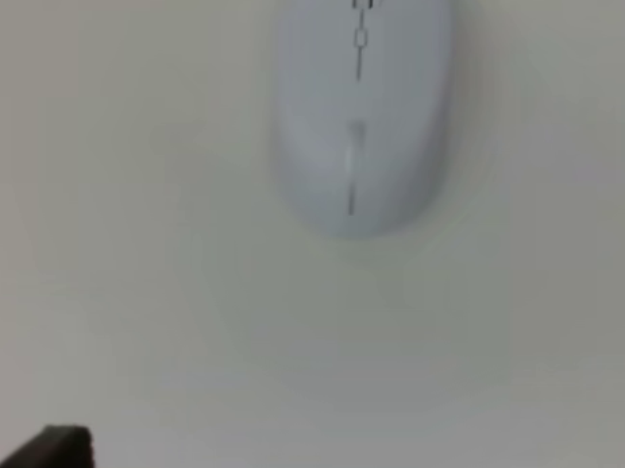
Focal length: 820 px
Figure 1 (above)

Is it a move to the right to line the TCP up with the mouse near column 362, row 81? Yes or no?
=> yes
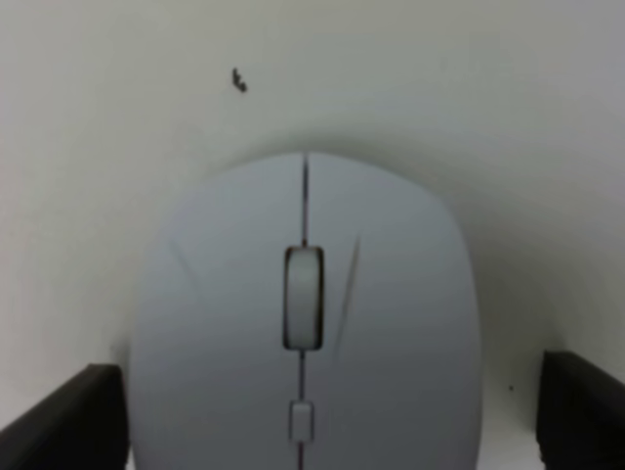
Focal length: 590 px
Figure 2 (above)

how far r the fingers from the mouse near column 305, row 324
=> roughly 2.6cm
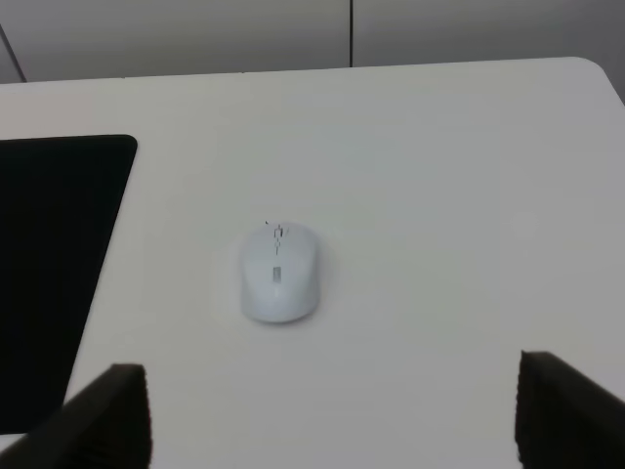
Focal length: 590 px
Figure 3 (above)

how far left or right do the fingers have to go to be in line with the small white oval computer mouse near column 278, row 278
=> 2.0cm left
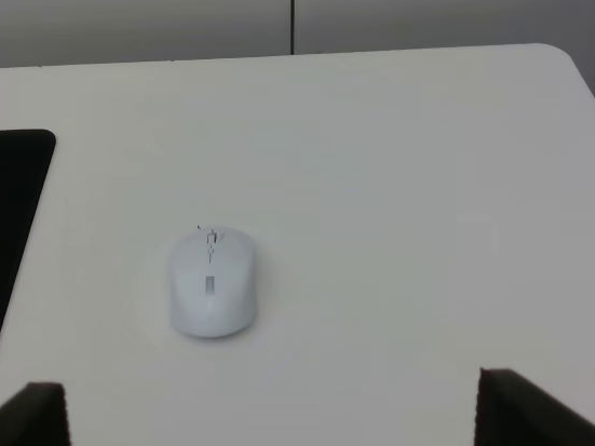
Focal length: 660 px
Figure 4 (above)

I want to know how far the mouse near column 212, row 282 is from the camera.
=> roughly 43.2cm
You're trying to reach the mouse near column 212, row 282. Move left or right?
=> left
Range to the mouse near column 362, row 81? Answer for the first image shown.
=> roughly 27.3cm
